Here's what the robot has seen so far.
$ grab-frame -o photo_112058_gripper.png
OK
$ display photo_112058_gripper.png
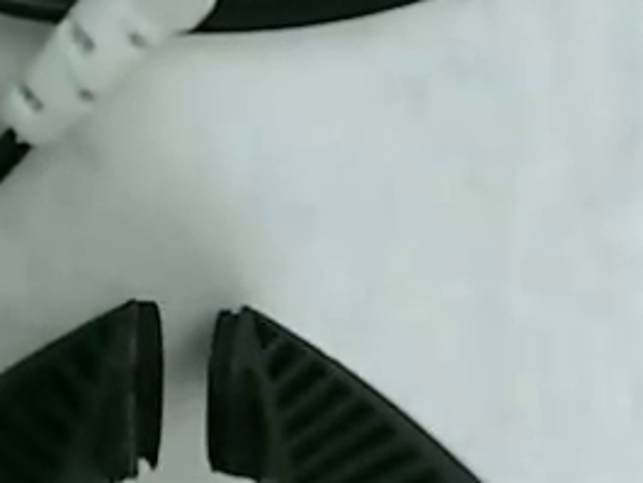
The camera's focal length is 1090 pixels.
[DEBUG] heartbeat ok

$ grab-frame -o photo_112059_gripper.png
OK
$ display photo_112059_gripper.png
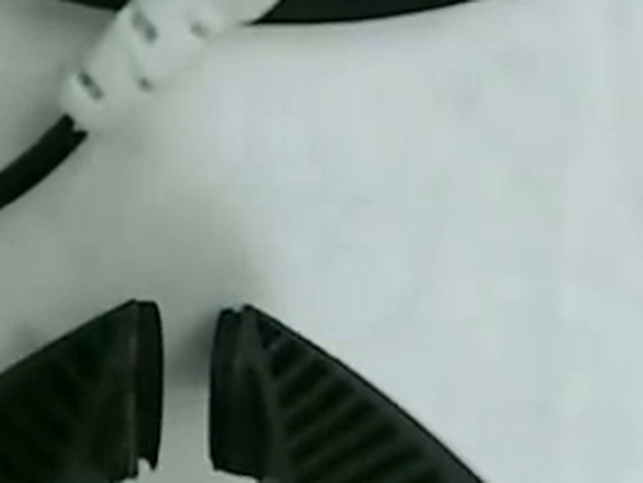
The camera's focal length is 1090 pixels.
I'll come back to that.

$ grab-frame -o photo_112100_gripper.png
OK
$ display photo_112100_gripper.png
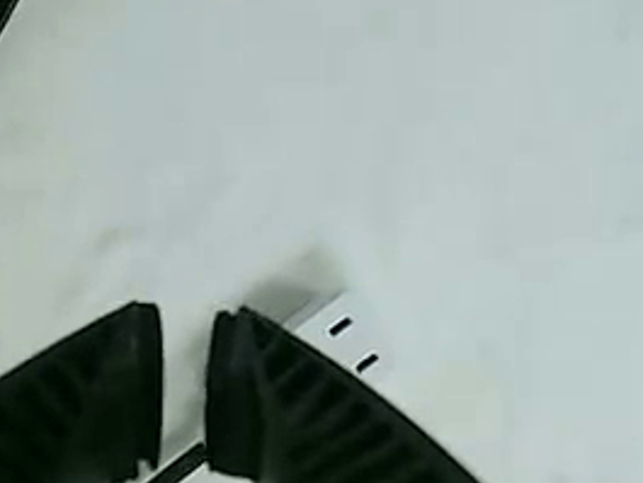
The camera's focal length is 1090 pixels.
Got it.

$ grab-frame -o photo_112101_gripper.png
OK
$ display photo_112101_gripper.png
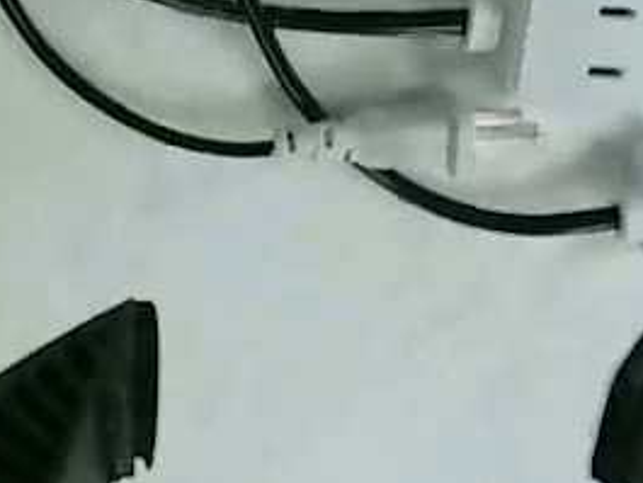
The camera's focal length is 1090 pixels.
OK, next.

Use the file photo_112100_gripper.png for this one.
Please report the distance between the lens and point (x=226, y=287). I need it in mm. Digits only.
305
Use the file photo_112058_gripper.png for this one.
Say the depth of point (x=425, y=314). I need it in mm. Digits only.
124
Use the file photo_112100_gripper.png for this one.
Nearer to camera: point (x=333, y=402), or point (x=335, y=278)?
point (x=333, y=402)
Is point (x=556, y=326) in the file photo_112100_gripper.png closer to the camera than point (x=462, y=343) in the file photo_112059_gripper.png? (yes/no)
no
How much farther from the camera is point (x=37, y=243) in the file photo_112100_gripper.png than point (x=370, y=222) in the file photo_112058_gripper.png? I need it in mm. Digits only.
173
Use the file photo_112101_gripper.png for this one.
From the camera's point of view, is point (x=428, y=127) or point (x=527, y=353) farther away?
point (x=527, y=353)
